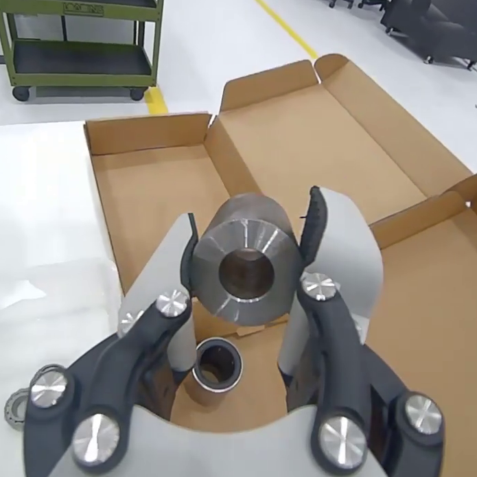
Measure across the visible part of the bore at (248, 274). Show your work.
Real span ≈ 1.9 cm
Endpoints: (218, 274), (274, 274)
Span in pixels = 274 - 218 = 56 px
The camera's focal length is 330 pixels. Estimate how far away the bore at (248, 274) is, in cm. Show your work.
Depth = focal length · real span / span in pixels = 330 · 1.9 / 56 = 11.2 cm
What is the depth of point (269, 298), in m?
0.109
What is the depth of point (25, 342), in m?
0.351
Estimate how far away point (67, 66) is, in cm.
143.7
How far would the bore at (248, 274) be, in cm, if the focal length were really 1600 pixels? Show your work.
Depth = focal length · real span / span in pixels = 1600 · 1.9 / 56 = 54.3 cm
